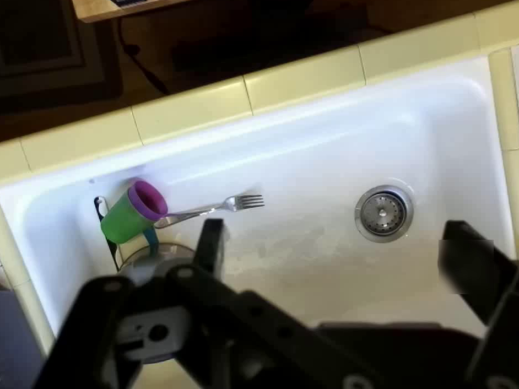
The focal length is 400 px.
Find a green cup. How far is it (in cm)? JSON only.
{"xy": [140, 207], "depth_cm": 66.0}
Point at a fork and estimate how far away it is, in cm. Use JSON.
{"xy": [236, 203], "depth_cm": 72.3}
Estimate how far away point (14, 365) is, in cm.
56.4
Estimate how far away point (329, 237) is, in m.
0.740
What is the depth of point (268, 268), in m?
0.749
